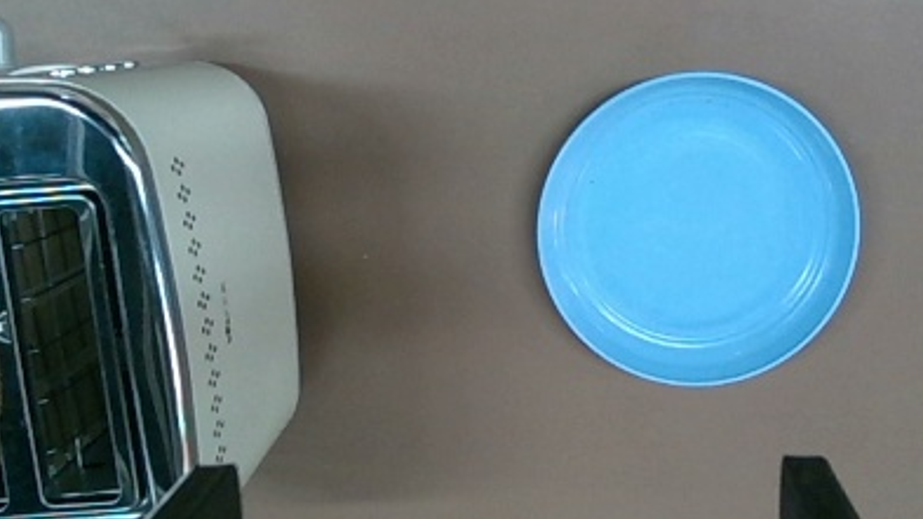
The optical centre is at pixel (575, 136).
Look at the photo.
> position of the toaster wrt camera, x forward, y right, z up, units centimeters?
(39.2, -20.3, -2.6)
